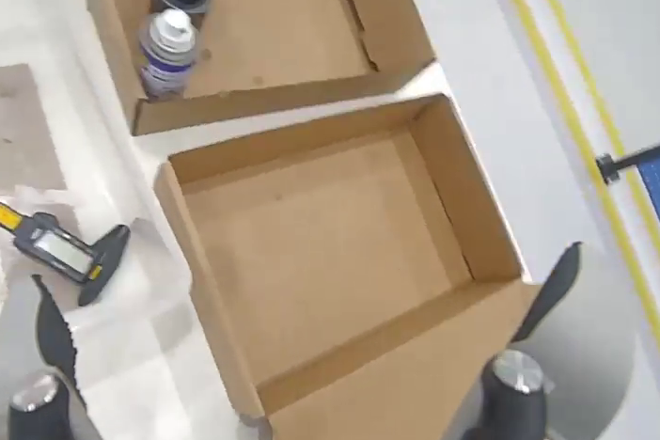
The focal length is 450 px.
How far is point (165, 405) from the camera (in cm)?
37.0
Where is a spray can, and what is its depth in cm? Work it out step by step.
Pixel: (169, 37)
Edges: (168, 9), (168, 94)
Size in pixels = 94 - 9 = 85 px
Real size ≈ 6.3 cm
Depth = focal length * real size / size in pixels = 450 * 6.3 / 85 = 33.4 cm
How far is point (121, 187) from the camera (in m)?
0.391
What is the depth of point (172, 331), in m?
0.384
